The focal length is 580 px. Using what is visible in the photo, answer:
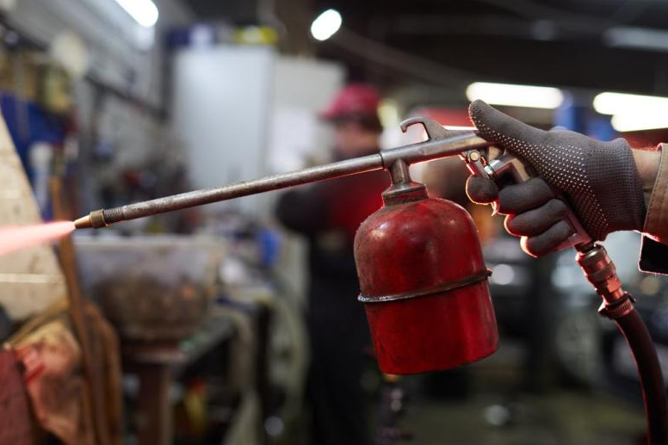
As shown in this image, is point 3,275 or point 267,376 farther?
point 267,376

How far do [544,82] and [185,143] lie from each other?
739cm

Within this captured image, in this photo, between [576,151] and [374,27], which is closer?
[576,151]

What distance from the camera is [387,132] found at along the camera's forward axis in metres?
8.18

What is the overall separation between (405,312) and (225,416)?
2.37m

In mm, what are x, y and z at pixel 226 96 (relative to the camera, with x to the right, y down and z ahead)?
(-880, -1029, 4756)

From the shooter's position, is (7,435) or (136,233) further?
(136,233)

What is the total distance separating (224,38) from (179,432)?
3.22m

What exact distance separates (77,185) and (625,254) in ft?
15.1

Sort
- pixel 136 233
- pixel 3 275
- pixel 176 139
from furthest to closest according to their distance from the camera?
pixel 176 139 → pixel 136 233 → pixel 3 275

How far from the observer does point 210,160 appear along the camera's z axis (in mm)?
4784

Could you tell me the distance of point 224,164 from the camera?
4.76m

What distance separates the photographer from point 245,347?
3287 millimetres

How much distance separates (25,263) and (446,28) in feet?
31.5

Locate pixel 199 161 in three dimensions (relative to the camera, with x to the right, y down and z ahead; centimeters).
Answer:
(-112, -51, 480)

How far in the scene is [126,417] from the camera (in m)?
2.42

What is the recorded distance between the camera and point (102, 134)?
3.36 metres

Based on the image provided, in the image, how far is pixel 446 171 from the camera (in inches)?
70.8

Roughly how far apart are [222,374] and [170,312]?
1.87 meters

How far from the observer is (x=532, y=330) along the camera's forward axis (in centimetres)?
562

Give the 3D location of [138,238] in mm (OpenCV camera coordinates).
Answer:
(-729, 61, 2138)

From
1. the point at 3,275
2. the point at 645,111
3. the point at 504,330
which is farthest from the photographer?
the point at 645,111

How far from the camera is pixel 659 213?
1.11 meters
